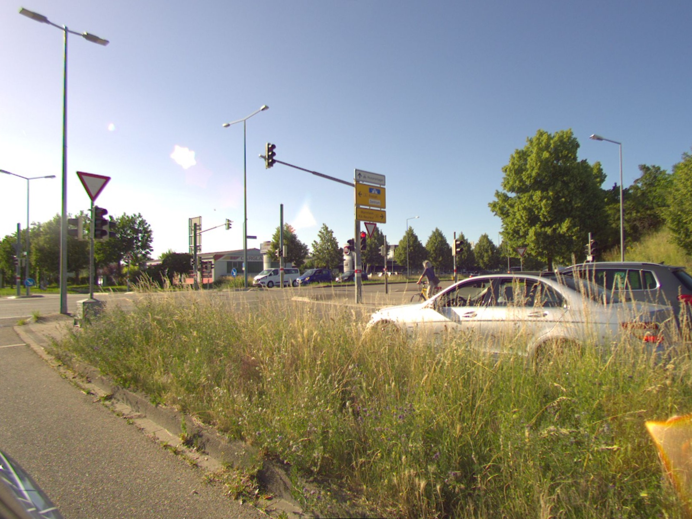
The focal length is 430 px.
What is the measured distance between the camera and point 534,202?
34.0 metres

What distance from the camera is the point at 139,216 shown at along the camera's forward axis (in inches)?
2543

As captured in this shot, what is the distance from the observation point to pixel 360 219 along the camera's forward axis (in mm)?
19325

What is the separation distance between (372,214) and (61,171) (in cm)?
1183

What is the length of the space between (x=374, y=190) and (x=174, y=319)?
14.2 metres

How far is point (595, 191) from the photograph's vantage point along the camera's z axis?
35.0 m

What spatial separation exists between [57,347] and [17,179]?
1210 inches

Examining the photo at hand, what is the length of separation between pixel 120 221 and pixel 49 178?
32937 mm

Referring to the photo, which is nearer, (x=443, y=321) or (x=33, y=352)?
(x=443, y=321)

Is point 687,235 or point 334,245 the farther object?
point 334,245

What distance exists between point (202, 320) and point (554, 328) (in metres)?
5.07

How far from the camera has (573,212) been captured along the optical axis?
32.6m

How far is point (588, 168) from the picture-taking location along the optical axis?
3508cm

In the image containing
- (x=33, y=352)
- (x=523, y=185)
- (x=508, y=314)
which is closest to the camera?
(x=508, y=314)

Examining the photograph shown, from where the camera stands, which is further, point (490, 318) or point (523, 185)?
point (523, 185)

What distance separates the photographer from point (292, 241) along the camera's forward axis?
2369 inches

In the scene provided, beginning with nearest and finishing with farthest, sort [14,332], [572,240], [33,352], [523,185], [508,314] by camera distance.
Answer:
[508,314] < [33,352] < [14,332] < [572,240] < [523,185]

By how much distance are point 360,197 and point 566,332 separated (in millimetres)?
14986

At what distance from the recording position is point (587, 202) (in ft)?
111

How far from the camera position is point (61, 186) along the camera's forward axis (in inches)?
523

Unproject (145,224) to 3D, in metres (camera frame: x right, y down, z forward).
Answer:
(-29.12, -4.96, 63.29)

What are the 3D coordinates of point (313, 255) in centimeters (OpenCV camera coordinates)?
(-495, -59, 6648)

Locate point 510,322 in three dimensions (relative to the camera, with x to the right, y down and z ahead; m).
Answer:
(2.12, 0.79, 5.51)
